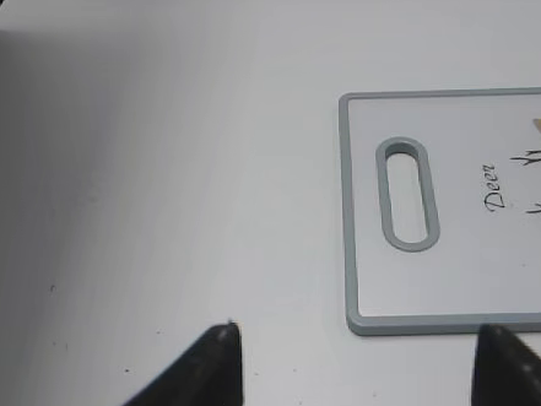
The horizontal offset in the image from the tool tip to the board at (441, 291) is two inches to the right.
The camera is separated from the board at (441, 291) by sixteen inches.
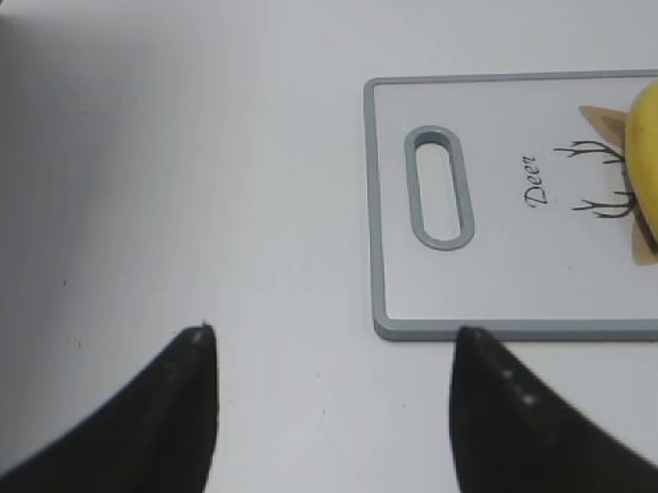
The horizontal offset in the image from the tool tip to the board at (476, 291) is four inches to the right.
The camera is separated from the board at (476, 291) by sixteen inches.
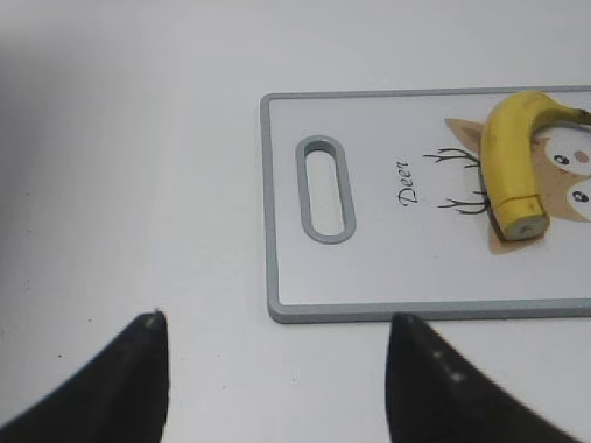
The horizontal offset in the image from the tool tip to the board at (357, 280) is two inches to the right.
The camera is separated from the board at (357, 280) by sixteen inches.
